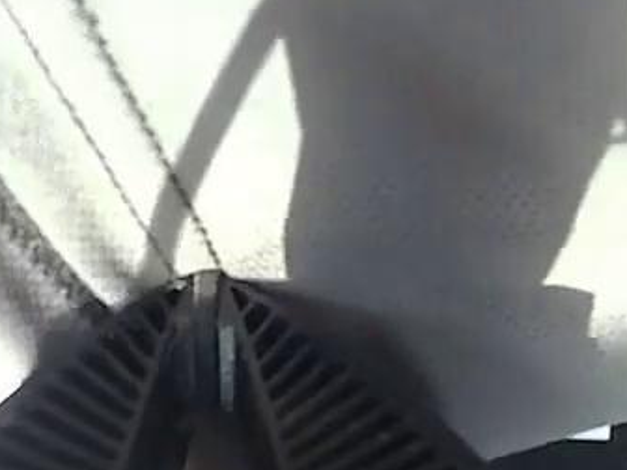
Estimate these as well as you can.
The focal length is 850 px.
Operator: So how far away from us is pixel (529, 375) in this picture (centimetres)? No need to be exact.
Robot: About 14 cm.
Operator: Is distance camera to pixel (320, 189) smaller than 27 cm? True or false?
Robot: True
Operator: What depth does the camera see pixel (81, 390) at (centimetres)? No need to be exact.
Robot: Looks like 10 cm.
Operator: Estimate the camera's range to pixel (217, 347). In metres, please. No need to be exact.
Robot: Roughly 0.12 m from the viewpoint.
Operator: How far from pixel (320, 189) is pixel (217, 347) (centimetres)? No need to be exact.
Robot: Roughly 3 cm.
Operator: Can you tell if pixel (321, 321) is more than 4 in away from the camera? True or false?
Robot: True
